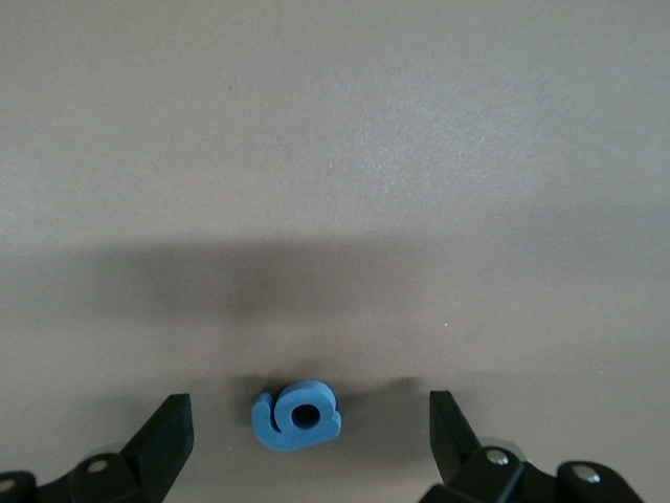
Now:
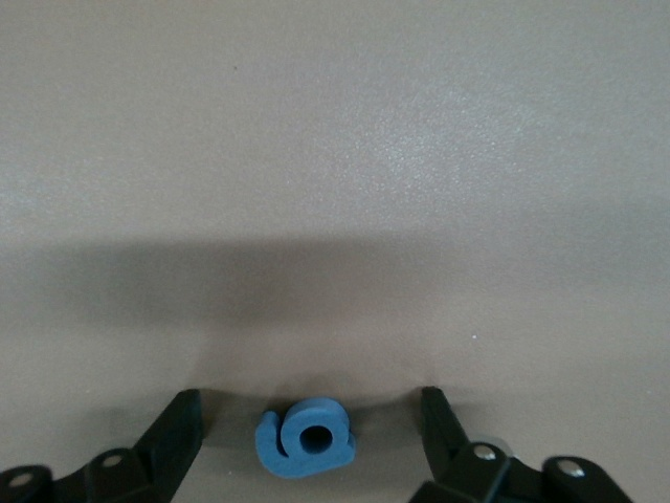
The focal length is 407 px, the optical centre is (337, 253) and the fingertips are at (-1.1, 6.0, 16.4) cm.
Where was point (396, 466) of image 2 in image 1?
[378, 440]
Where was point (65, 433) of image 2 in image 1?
[81, 414]
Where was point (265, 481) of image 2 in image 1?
[261, 454]
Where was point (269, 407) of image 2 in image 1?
[264, 388]
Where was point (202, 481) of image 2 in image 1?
[205, 456]
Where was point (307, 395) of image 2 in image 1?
[297, 378]
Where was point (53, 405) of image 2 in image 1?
[71, 389]
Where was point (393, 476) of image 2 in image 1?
[375, 449]
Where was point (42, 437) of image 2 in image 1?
[60, 419]
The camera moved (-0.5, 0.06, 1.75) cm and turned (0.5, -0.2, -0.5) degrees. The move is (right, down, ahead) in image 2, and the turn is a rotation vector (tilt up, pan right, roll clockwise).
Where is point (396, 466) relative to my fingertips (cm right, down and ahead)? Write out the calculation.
Match in image 1: (378, 440)
Lens distortion: small
With the camera's turn undone = (378, 440) rotated by (-0.5, 0.2, 0.5) degrees = (378, 445)
Shift in y = 445 − 466 = -21 px
Pixels from centre = 445 − 253 = 192 px
Depth = (focal length × move down − pixels from centre × move ahead) ÷ shift = (407 × 0.06 − 192 × 1.75) ÷ (-21) = (24.42 − 336) ÷ (-21) = -311.58 ÷ (-21) = 14.8 cm
Right of the camera = (x − centre x) × depth ÷ focal length = (396 − 337) × 14.8 ÷ 407 = 2.1 cm
Down from the camera = (y − centre y) × depth ÷ focal length = (466 − 253) × 14.8 ÷ 407 = 7.7 cm
From the fingertips = (right, down, depth) − fingertips = (2.1, 7.7, 14.8) − (-1.1, 6.0, 16.4) = (3.2, 1.7, -1.6) cm
If I closed now, would that point be between the fingertips? maybe
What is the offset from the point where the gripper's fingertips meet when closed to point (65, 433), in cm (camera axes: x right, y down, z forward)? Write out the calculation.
Match in image 1: (81, 414)
Lens distortion: small, but the parallax is too slight for a reliable depth
Depth ≈ 14.5 cm
Right of the camera = (x − centre x) × depth ÷ focal length = (65 − 337) × 14.5 ÷ 407 = -9.7 cm
Down from the camera = (y − centre y) × depth ÷ focal length = (433 − 253) × 14.5 ÷ 407 = 6.4 cm
From the fingertips = (right, down, depth) − fingertips = (-9.7, 6.4, 14.5) − (-1.1, 6.0, 16.4) = (-8.6, 0.4, -1.9) cm
If I closed now, would that point be between the fingertips? no
